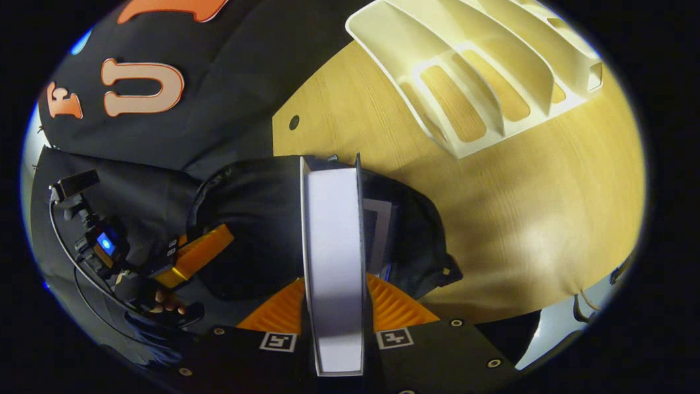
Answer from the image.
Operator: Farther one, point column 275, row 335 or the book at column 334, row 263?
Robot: The book at column 334, row 263.
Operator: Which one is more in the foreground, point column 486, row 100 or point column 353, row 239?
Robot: Point column 353, row 239.
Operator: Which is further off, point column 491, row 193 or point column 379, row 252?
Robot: Point column 379, row 252.
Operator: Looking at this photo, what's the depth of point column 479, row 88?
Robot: Approximately 25.0 cm.
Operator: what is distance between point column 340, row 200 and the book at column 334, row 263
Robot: Approximately 3.9 cm.
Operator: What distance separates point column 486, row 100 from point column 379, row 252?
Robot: Approximately 32.3 cm.
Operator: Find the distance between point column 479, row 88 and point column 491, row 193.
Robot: Approximately 18.8 cm.
